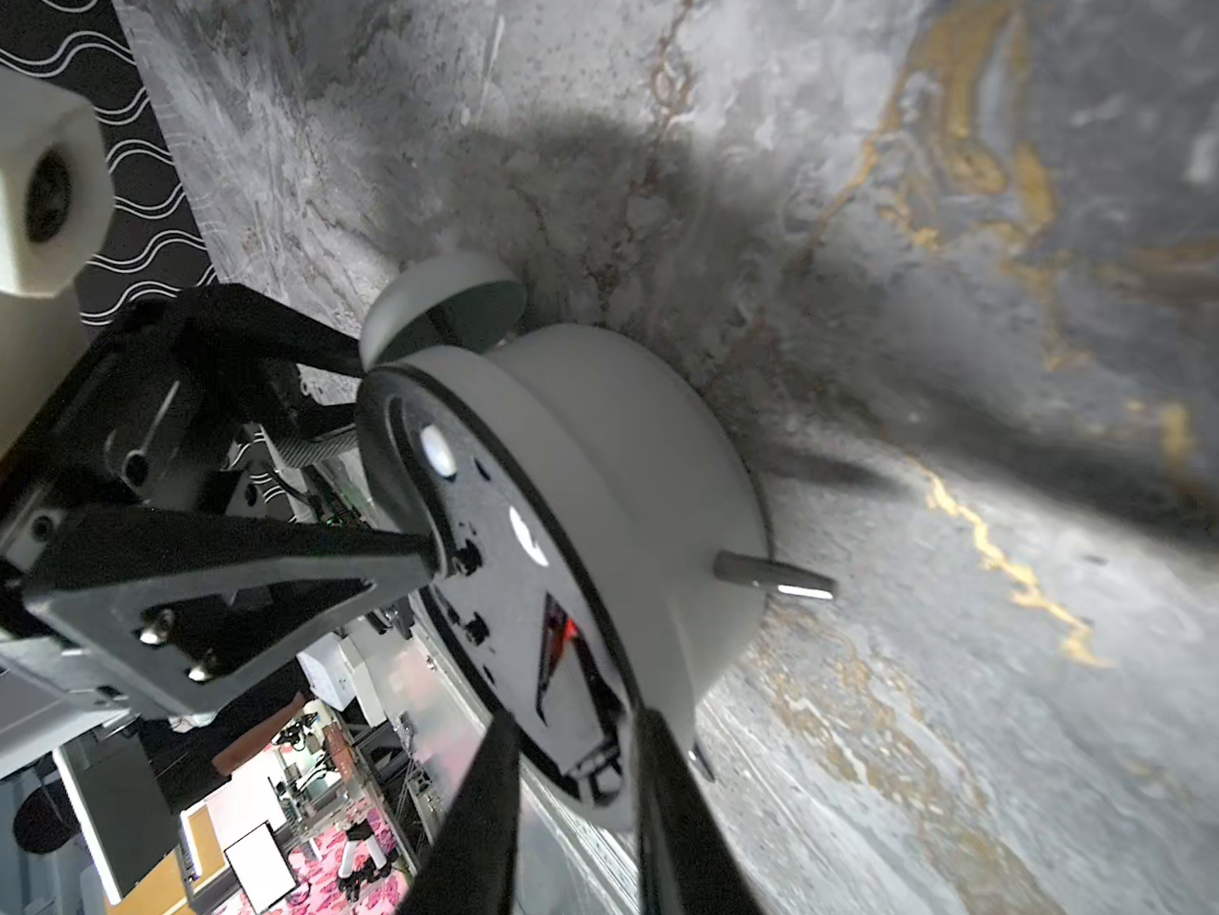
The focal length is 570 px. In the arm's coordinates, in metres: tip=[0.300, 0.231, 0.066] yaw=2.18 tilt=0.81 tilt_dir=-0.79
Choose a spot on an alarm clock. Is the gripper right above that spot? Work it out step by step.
Alarm clock: at (566, 634)
Spot straight below the gripper: (685, 645)
Error right in the image ≈ -0.018 m
Error up in the image ≈ -0.002 m
Image right, in the arm's axes = (cos(yaw), sin(yaw)) = (cos(2.18), sin(2.18)) = (-0.572, 0.820)
Image up, in the arm's axes = (-sin(yaw), cos(yaw)) = (-0.820, -0.572)
Move = error right × image right + error up × image up = -0.018 × (-0.572, 0.820) + (-0.002) × (-0.820, -0.572) = (0.012, -0.014) m
Target = tip + move = (0.300, 0.231) + (0.012, -0.014) = (0.312, 0.217) m
Distance to move = √(0.012² + (-0.014)²) = 0.018 m
Lined up (within 0.02 m)? 0.018 < 0.02, so yes
